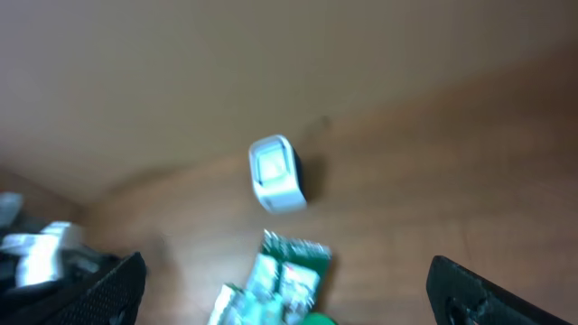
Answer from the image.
Input: Is the point at (33, 294) less than 9.3 inches away from where the picture was taken?
Output: no
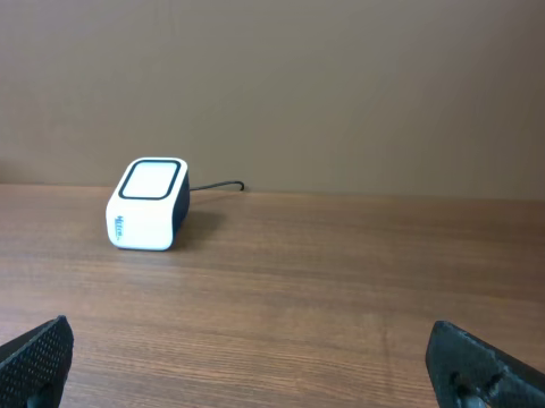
Input: Is the point at (143, 173) less than 10 inches away from where the picture was taken?
Output: no
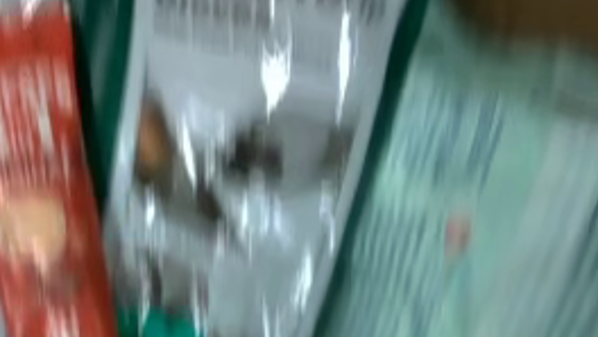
Input: Is the point at (343, 21) less than 3.5 inches away from where the picture was taken?
Output: no
